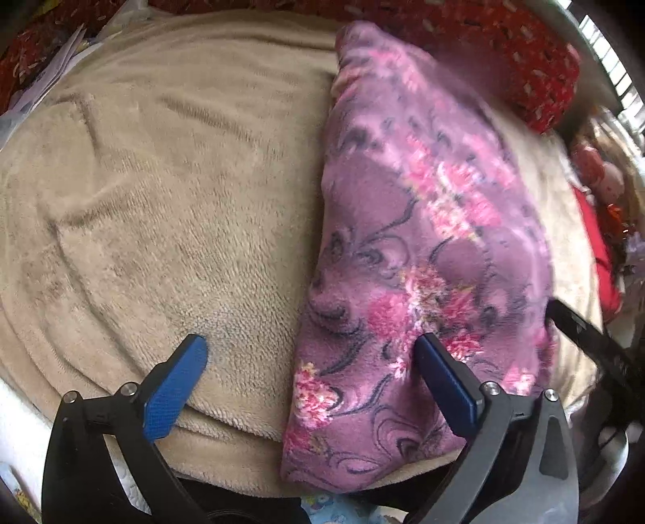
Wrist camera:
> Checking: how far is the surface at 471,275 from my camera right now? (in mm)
104 mm
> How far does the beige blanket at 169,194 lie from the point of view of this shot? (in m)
0.12 m
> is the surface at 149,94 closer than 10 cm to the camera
No
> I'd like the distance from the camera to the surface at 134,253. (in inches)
4 in
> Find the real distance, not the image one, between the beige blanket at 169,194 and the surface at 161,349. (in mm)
81 mm
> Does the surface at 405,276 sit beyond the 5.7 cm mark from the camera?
Yes
